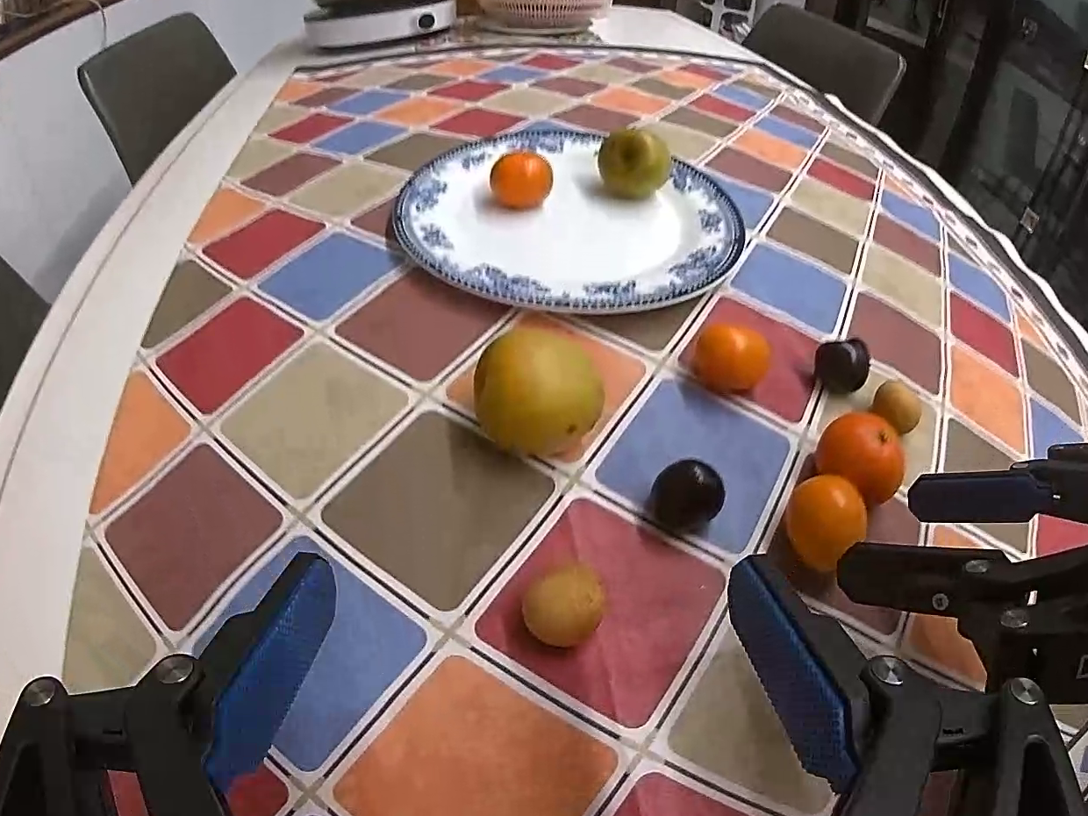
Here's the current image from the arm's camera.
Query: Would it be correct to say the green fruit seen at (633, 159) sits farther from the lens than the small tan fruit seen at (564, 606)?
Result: yes
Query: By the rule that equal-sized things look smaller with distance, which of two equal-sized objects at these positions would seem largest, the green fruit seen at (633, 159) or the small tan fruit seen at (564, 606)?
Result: the small tan fruit
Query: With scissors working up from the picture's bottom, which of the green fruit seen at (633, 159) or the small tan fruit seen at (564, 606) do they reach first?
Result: the small tan fruit
